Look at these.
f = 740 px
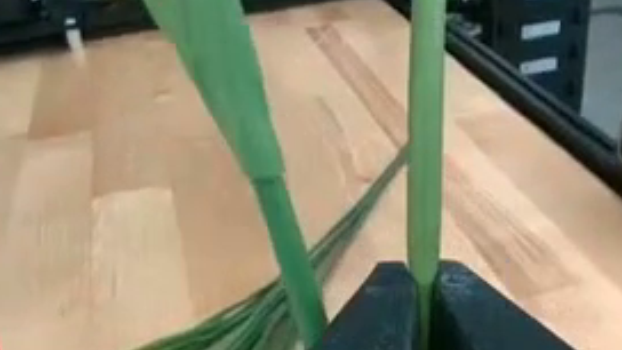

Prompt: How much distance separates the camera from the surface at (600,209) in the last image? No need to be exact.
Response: 0.39 meters

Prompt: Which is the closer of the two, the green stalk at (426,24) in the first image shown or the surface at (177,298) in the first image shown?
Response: the green stalk at (426,24) in the first image shown

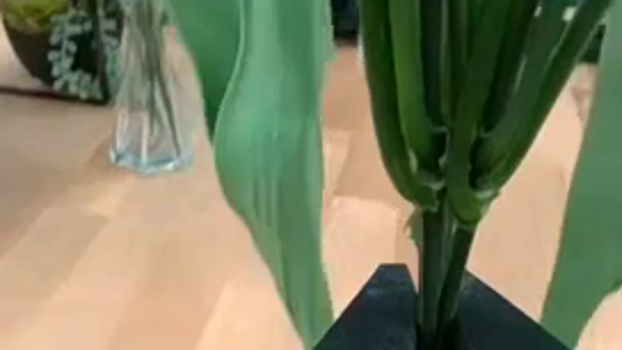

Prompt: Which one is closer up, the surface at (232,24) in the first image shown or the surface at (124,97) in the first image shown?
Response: the surface at (232,24) in the first image shown

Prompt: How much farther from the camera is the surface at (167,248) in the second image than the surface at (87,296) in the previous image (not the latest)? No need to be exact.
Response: 0.10 meters

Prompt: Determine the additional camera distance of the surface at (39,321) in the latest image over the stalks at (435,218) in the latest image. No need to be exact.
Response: 0.32 meters

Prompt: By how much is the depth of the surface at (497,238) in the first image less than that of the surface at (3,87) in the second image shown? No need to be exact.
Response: 0.28 meters

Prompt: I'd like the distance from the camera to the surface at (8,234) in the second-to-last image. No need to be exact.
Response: 0.42 meters

